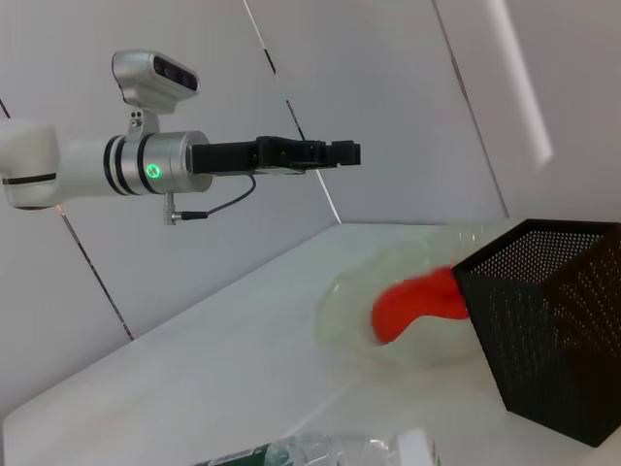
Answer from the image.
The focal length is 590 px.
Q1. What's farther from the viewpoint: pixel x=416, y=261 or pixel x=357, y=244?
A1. Pixel x=357, y=244

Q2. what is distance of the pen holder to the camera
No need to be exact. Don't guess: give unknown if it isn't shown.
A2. ~0.33 metres

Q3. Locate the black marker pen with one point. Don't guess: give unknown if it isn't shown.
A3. unknown

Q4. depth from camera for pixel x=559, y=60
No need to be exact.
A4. ~0.56 metres

